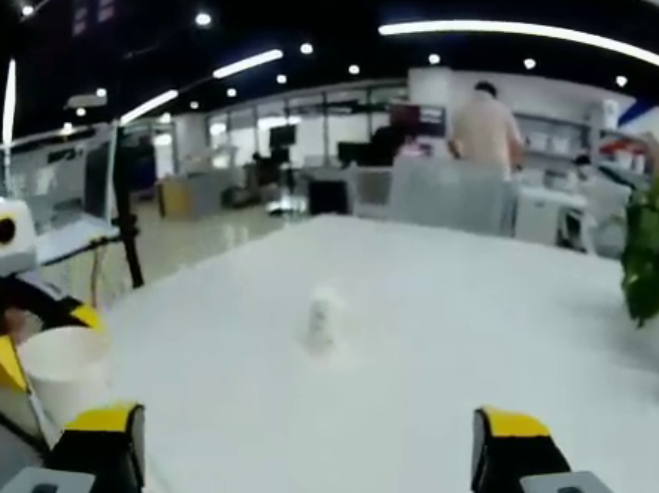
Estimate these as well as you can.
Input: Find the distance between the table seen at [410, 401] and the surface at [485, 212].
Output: 89.8 cm or so.
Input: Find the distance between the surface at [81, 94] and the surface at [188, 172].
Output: 250.3 cm or so.
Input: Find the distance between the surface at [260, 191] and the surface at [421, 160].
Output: 454.6 cm or so.
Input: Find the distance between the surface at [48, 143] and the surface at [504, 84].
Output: 759.6 cm or so.
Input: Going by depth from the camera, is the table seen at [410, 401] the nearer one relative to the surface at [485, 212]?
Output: Yes.
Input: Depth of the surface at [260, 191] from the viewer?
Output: It's 537.7 cm away.
